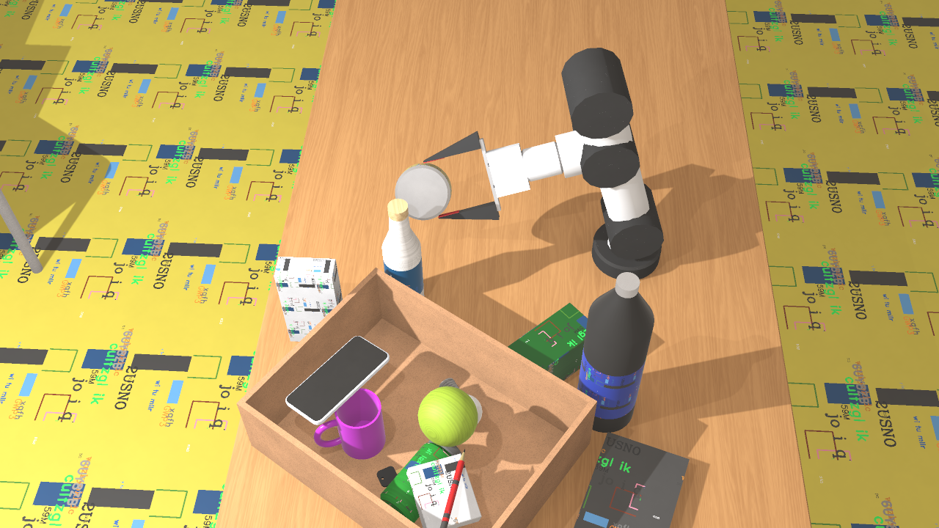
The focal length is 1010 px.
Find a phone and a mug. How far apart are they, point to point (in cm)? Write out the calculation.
Phone: at (337, 380), depth ≈ 144.5 cm
Mug: at (356, 416), depth ≈ 149.4 cm
Gap in the image plane ≈ 6.3 cm
Depth gap = 149.4 − 144.5 = 4.9 cm
Total distance = √(gap in the image plane² + depth gap²) = √(6.3² + 4.9²) = 8.0 cm
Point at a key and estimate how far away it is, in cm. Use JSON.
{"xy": [387, 475], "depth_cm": 145.2}
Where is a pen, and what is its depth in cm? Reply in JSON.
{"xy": [452, 491], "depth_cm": 134.1}
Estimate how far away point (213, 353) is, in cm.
249.7
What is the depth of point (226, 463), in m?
2.31
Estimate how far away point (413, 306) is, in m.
1.53
